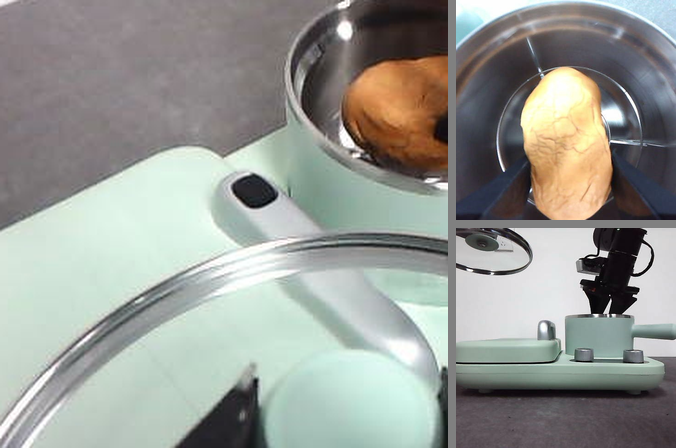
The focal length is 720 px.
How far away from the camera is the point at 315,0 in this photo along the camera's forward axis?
64.7 cm

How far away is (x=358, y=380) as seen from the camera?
0.111 meters

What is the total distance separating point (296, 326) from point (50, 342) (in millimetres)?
109

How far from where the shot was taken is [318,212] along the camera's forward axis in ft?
1.217

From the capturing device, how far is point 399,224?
0.334m

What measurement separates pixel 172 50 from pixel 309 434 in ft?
1.762

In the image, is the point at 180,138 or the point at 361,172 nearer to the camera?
the point at 361,172

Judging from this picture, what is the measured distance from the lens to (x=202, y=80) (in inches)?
22.99

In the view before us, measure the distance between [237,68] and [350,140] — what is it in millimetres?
230

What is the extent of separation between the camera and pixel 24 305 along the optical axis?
35.4 centimetres

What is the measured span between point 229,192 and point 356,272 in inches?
2.83

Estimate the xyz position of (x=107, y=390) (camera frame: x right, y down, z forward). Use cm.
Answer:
(-4.9, 7.1, 32.1)

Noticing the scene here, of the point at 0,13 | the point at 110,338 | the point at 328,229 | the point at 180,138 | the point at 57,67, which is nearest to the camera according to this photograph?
the point at 110,338

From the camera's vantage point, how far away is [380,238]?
186 mm

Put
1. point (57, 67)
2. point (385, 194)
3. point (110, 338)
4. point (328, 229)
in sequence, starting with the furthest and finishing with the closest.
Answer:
point (57, 67) → point (328, 229) → point (385, 194) → point (110, 338)

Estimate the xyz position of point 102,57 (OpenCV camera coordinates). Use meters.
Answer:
(-0.096, -0.134, 0.608)

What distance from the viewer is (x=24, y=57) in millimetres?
614

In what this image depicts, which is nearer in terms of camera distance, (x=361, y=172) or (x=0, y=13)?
(x=361, y=172)

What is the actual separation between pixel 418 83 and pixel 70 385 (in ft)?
0.882

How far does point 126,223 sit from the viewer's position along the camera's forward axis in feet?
1.250

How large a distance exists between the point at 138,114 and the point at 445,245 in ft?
1.340

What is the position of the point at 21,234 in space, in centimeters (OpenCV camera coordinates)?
(-9.8, 0.5, 38.2)
